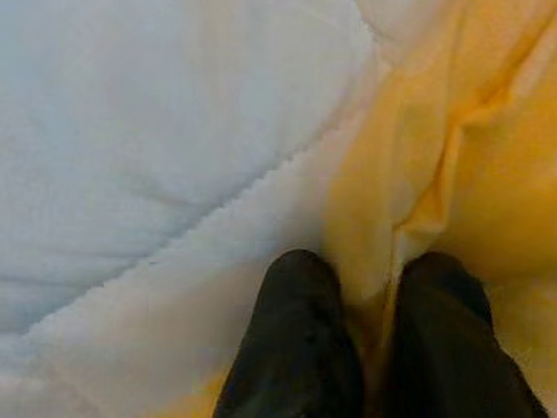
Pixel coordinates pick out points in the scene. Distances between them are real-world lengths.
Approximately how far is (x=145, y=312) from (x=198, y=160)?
0.097 feet

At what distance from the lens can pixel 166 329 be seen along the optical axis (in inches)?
3.88

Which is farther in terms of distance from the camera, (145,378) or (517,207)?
(145,378)

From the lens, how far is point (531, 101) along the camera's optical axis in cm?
7.8

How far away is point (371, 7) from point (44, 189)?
0.06m

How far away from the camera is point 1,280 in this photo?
0.10m

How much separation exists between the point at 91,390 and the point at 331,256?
2.20 inches

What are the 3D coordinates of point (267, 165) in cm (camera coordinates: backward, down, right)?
(-9.0, -0.7, -0.2)

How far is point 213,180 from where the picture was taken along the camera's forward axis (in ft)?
0.30

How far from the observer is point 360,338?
0.256 feet

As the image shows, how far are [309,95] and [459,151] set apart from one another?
0.99 inches

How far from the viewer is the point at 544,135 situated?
0.08m

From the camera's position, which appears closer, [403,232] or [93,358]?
[403,232]

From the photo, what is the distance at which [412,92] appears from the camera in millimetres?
80

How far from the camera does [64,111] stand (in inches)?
3.47

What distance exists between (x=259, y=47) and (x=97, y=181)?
3.4 cm

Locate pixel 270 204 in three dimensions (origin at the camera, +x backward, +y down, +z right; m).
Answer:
(-0.091, -0.001, -0.001)

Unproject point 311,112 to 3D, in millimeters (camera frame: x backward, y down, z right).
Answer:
(-87, -15, 5)

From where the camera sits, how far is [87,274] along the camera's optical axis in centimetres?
9.6

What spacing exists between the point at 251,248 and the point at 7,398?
57 mm
